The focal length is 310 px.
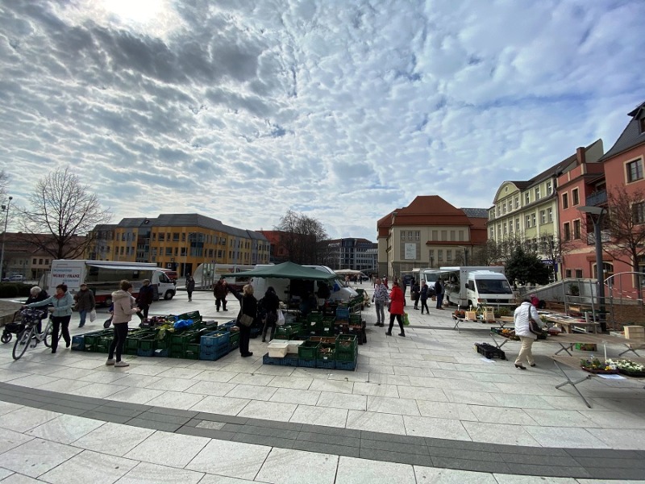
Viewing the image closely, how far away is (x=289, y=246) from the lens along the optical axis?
194ft

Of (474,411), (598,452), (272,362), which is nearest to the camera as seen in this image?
(598,452)

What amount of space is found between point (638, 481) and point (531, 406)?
190cm

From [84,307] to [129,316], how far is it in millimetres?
6386

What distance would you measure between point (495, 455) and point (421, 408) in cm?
135

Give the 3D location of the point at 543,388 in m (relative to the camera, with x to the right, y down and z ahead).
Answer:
(4.17, 2.77, 5.89)

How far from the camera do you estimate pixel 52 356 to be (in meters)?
7.37

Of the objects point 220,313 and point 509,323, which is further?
point 220,313

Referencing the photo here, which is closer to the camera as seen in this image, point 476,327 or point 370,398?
point 370,398

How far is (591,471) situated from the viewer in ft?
10.8

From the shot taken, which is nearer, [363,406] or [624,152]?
[363,406]

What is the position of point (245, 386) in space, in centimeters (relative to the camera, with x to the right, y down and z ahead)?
(-139, 261, 561)

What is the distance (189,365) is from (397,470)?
17.0 feet

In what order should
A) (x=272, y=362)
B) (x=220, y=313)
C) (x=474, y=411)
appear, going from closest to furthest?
(x=474, y=411)
(x=272, y=362)
(x=220, y=313)

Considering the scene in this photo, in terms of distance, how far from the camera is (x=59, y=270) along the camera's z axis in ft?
55.2

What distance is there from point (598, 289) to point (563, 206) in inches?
1135

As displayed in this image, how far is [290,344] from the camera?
7.11 meters

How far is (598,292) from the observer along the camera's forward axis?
11.7m

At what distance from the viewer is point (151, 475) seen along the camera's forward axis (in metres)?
3.12

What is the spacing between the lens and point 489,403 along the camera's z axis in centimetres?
509

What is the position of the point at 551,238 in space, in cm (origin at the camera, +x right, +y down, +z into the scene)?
(2339, -37, 3189)

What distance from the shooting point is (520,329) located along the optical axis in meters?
7.07

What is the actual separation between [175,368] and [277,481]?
179 inches
